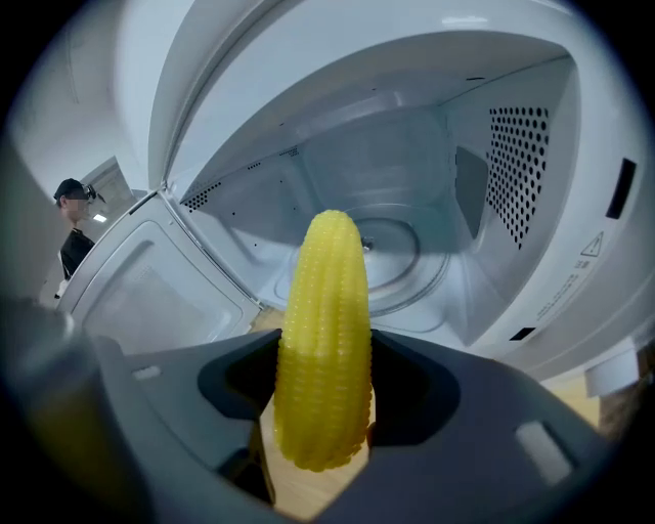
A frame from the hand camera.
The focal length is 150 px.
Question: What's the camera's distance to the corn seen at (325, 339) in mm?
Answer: about 74 mm

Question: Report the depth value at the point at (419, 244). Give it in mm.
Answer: about 207 mm

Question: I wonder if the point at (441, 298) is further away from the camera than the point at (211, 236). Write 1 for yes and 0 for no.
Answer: 0

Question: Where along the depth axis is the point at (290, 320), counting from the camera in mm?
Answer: about 83 mm

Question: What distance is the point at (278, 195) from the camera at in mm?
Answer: about 295 mm

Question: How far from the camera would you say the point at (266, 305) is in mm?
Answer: about 261 mm

